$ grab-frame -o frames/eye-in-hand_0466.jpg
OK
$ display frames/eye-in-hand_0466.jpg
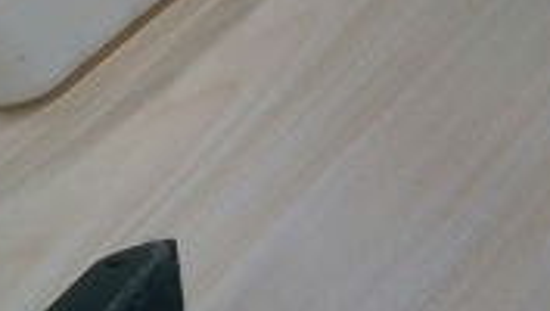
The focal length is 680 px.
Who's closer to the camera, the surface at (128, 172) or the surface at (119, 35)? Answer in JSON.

{"value": "surface at (128, 172)"}

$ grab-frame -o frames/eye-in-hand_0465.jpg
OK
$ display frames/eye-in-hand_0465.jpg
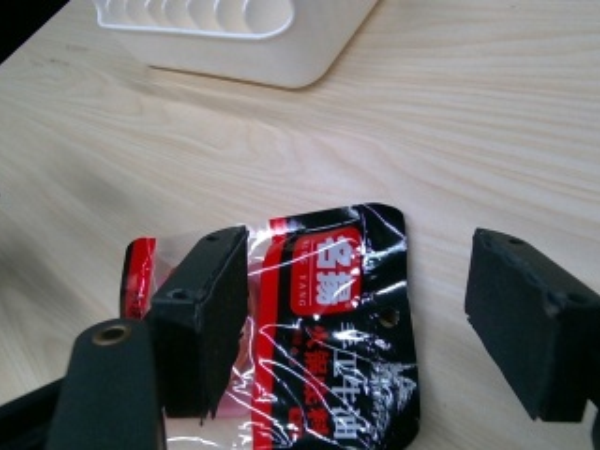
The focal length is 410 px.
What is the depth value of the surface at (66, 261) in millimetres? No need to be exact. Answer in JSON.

{"value_mm": 286}

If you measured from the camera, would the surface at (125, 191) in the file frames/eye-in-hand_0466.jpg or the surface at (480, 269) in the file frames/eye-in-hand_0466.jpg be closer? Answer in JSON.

{"value": "surface at (480, 269) in the file frames/eye-in-hand_0466.jpg"}

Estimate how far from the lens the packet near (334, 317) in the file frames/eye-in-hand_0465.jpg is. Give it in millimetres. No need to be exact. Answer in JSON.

{"value_mm": 174}

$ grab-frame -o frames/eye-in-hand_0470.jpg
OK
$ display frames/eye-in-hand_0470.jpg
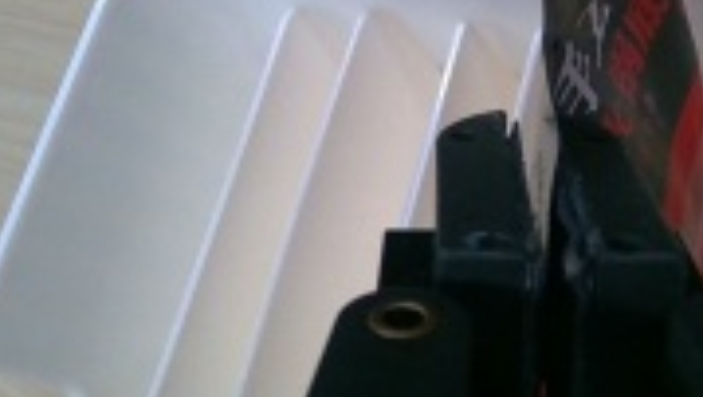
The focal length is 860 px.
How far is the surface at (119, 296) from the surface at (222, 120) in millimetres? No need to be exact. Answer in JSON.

{"value_mm": 58}

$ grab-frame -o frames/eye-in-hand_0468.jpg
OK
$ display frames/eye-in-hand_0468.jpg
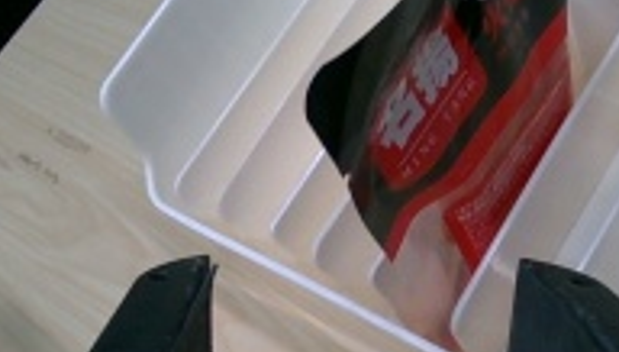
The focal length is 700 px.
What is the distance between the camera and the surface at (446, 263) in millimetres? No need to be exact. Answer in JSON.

{"value_mm": 223}

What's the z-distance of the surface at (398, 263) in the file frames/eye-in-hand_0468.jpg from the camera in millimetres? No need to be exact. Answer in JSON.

{"value_mm": 205}

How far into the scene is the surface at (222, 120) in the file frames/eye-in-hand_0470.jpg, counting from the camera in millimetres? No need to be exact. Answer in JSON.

{"value_mm": 259}

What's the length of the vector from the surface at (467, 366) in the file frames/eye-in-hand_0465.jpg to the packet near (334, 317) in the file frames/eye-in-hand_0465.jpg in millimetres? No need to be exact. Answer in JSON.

{"value_mm": 56}

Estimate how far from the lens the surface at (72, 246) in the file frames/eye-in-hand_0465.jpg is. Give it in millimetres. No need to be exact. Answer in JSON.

{"value_mm": 293}

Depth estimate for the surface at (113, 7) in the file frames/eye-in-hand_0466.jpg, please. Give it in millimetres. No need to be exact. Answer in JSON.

{"value_mm": 240}

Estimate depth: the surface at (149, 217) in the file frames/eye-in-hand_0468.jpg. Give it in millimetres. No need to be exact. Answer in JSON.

{"value_mm": 375}

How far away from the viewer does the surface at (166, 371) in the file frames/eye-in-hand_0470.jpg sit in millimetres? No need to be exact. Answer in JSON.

{"value_mm": 221}

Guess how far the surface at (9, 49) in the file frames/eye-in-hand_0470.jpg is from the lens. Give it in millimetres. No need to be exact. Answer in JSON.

{"value_mm": 396}

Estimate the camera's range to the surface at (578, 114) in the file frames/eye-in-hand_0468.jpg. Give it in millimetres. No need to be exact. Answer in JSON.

{"value_mm": 228}

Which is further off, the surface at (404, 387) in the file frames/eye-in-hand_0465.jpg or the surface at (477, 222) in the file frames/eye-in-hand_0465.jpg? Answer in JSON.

{"value": "surface at (477, 222) in the file frames/eye-in-hand_0465.jpg"}

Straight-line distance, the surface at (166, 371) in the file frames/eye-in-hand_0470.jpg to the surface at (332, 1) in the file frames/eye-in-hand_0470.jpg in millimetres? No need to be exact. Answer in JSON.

{"value_mm": 105}

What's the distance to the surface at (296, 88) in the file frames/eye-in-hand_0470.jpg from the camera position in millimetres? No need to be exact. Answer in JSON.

{"value_mm": 238}

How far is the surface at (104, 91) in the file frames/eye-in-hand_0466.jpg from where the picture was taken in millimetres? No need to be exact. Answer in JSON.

{"value_mm": 242}

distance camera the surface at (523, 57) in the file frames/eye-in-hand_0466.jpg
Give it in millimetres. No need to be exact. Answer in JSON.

{"value_mm": 218}

